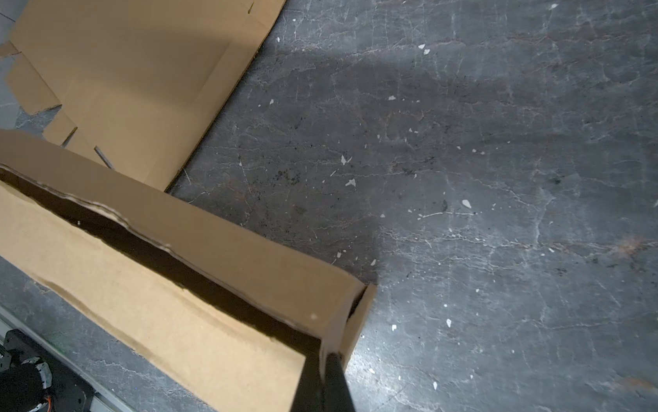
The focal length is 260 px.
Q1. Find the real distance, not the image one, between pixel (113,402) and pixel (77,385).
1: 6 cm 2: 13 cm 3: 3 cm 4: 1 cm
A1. 1

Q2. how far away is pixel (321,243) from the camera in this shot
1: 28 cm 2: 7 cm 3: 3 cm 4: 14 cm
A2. 1

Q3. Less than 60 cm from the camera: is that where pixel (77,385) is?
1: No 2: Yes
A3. 2

